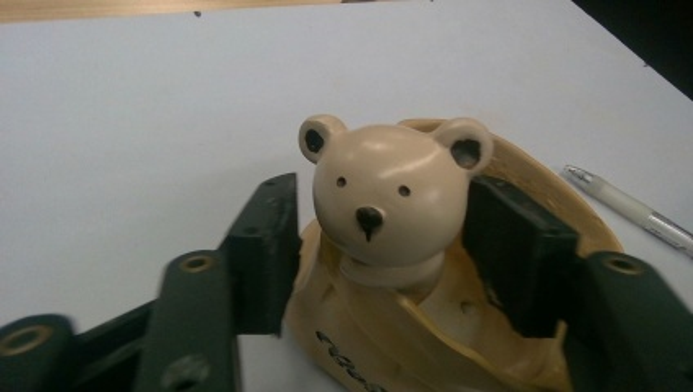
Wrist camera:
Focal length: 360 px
the depth at pixel 688,203?
I'd estimate 9.7 in.

the depth at pixel 268,245?
It's about 2.6 in away.

pixel 579,338 further than 6 in from cam
Return a boolean.
false

pixel 514,262 vs pixel 231,177, which is further away
Pixel 231,177 is farther.

What is the true 3D distance from pixel 688,203 to pixel 514,262?
Roughly 10.6 in.

In terms of distance to the camera, which is greater: pixel 402,299 or pixel 659,198?
Pixel 659,198 is the more distant one.

Please give distance of pixel 268,245 from pixel 659,198.
I'd say 11.4 in.

